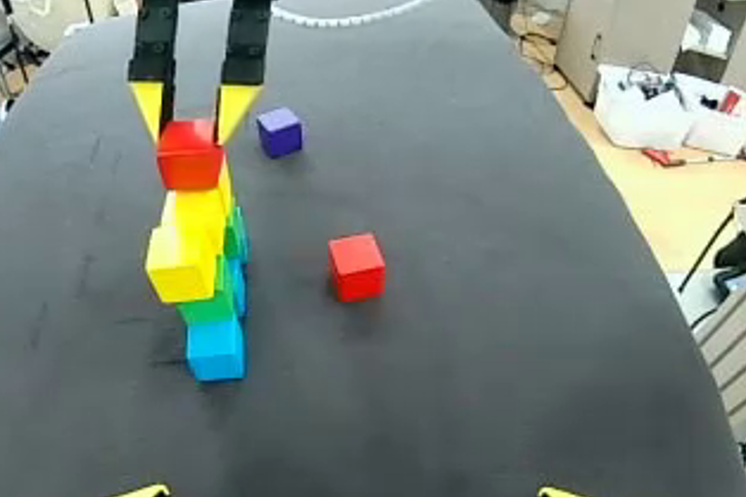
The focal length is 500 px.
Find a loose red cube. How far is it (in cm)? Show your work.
Position in the image: (357, 267)
Edges: (352, 237), (363, 300)
Size in pixels = √((363 - 352)² + (300 - 237)²) = 64 px
Real size ≈ 4.3 cm
Depth = focal length × real size / size in pixels = 500 × 4.3 / 64 = 33.6 cm
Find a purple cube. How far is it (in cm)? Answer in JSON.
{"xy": [276, 131], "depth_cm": 41.0}
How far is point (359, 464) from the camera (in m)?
0.280
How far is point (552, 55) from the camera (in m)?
2.139
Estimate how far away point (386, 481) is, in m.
0.274
